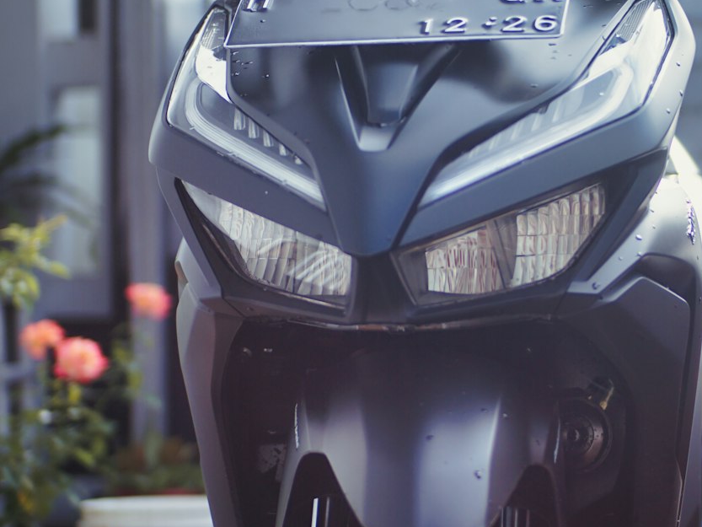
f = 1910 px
Which is nearer to the camera, would you say: the metal pole or the headlight lens located at x=577, y=104?
The headlight lens.

